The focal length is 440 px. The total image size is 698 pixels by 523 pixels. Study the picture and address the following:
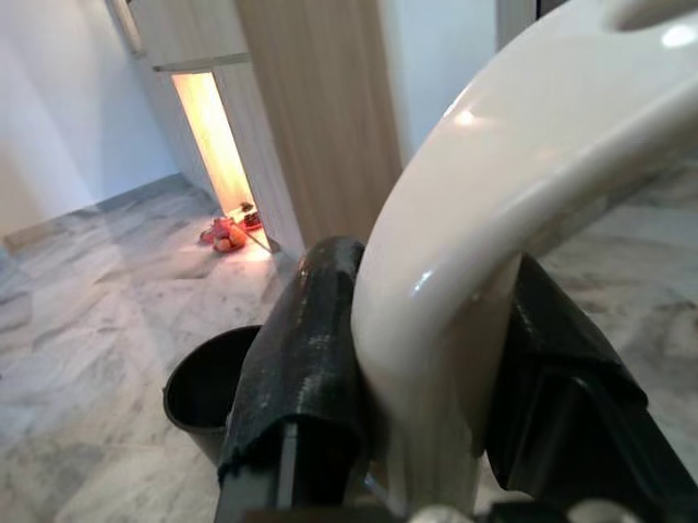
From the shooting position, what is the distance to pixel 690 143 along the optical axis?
0.184ft

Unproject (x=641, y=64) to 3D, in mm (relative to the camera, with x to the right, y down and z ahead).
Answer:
(38, -25, 57)

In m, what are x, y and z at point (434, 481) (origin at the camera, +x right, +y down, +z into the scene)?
(0.013, 0.034, 0.067)

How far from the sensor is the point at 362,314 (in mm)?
59

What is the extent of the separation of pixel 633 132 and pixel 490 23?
1.13 metres

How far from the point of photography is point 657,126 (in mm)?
54

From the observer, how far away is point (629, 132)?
0.06m

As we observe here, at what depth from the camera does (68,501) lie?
1.01 metres

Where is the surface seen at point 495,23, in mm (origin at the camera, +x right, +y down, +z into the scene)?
(338, -535, 1010)

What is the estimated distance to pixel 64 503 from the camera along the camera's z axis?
1.01m

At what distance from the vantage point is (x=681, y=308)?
1.10 meters

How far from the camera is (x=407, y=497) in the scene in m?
0.07

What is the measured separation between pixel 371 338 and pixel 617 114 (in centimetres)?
4.3

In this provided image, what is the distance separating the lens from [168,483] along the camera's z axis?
3.262ft
